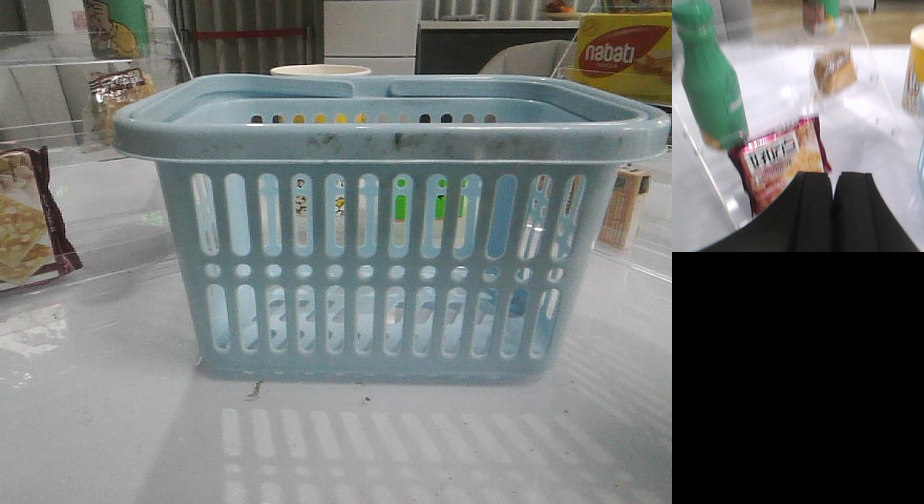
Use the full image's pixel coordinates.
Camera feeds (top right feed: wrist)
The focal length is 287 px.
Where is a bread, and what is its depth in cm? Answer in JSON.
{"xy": [833, 70], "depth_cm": 48.7}
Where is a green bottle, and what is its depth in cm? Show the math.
Location: (708, 82)
Edges: (682, 82), (731, 65)
Span in the image = √((731 - 682)² + (82 - 65)²) = 52 px
Actual span ≈ 6.0 cm
Distance = focal length · actual span / span in the image = 287 · 6.0 / 52 = 33.1 cm
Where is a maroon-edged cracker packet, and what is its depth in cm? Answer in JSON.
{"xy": [779, 161], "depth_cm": 41.6}
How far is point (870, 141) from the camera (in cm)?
59.4
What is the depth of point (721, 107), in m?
0.366
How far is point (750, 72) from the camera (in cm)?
77.6
